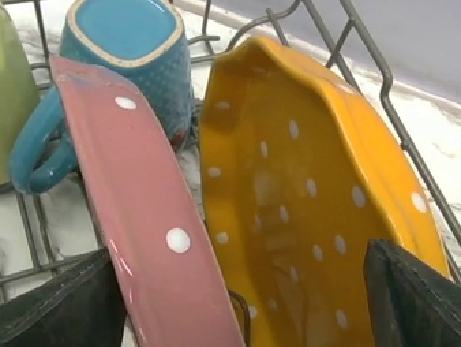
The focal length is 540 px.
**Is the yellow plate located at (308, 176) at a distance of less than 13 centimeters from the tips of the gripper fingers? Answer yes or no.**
Yes

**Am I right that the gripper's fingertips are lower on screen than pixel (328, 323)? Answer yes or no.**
No

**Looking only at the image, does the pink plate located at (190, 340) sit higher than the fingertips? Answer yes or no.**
No

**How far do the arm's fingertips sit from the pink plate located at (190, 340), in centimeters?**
3.6 centimeters

